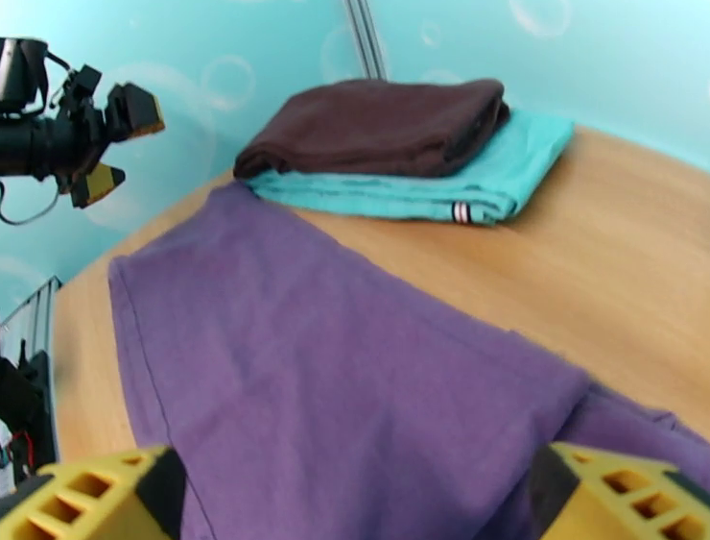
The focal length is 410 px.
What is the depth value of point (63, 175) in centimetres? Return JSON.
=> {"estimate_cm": 30.1}
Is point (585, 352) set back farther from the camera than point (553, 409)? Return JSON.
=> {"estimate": true}
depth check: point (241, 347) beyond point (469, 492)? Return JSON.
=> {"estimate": true}
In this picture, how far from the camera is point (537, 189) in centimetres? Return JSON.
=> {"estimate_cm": 36.1}
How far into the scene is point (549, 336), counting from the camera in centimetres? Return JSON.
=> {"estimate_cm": 24.1}
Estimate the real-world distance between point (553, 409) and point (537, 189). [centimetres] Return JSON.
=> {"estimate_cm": 24.4}
